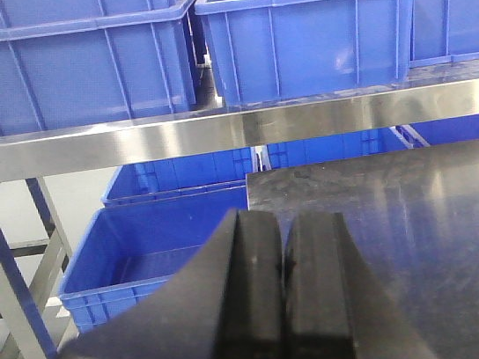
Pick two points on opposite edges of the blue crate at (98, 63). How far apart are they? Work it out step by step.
True size ~ 15.5 cm
Opposite edges: (93, 19), (106, 121)
Apparent size = sqrt((106 - 93)**2 + (121 - 19)**2) = 103 px
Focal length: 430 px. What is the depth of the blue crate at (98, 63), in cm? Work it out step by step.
Distance = focal length * true size / apparent size = 430 * 15.5 / 103 = 64.7 cm
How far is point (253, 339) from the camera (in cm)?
7.7
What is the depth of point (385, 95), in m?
0.655
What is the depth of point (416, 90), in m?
0.656
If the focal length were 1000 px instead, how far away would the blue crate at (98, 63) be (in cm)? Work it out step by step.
Distance = focal length * true size / apparent size = 1000 * 15.5 / 103 = 150.5 cm
